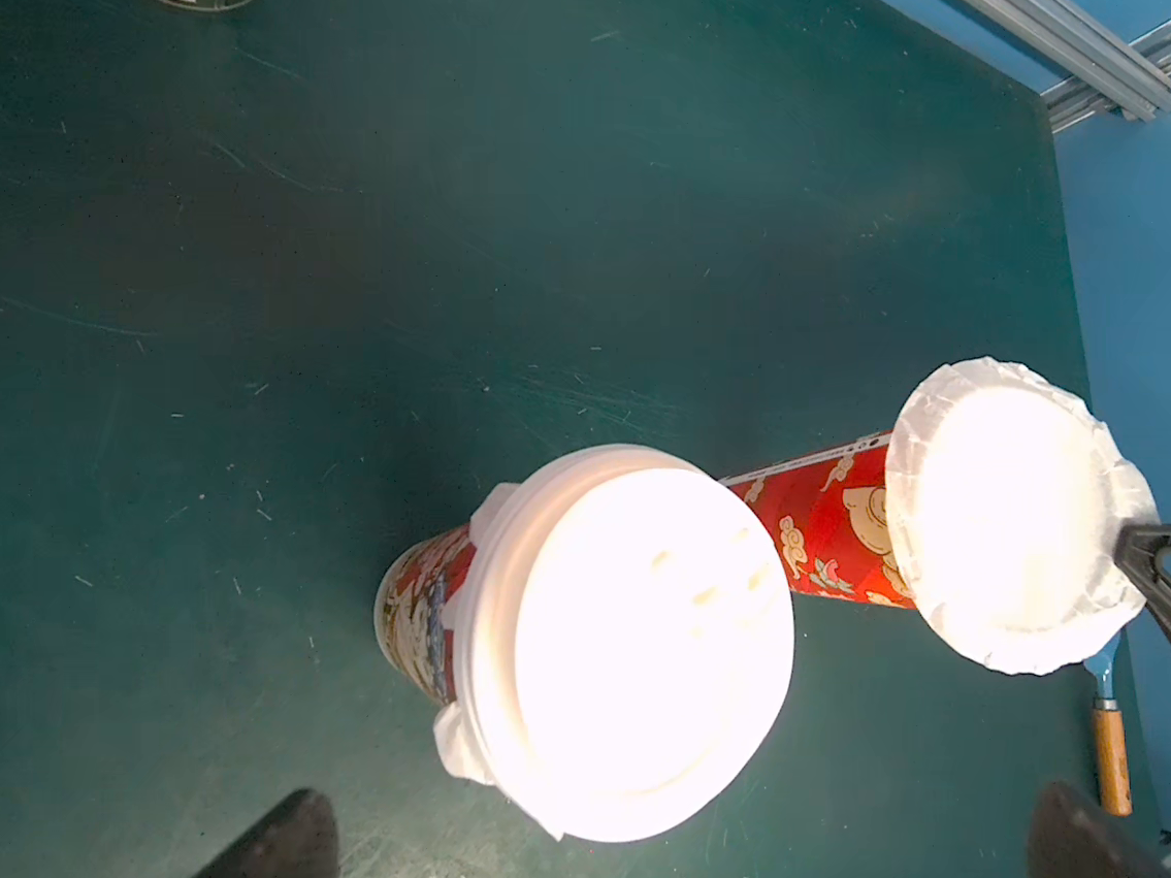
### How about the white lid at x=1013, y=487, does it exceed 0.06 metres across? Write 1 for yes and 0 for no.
1

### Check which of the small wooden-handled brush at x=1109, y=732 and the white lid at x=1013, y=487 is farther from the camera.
The small wooden-handled brush is the farther one.

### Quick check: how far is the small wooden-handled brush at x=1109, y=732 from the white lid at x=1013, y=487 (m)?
Roughly 0.445 metres in a straight line.

